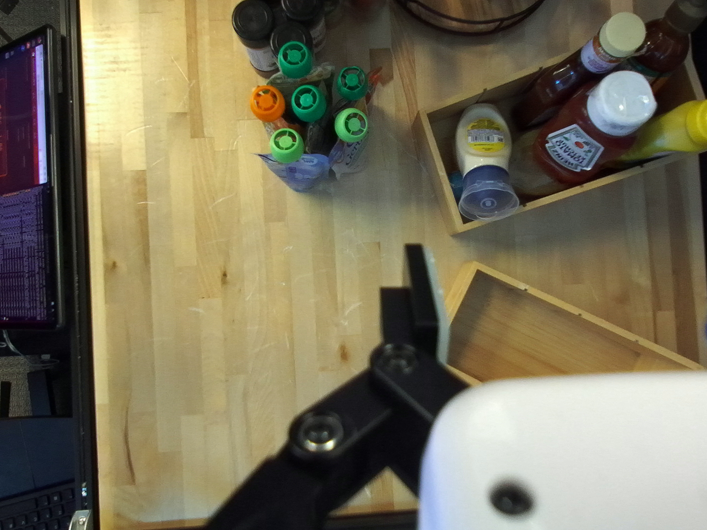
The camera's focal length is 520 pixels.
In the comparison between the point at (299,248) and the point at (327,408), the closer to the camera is the point at (327,408).
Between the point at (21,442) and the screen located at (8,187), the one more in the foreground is the screen located at (8,187).
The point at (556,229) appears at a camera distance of 25.1 inches.
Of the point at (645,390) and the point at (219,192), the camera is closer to the point at (645,390).
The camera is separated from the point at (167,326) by 25.0 inches.
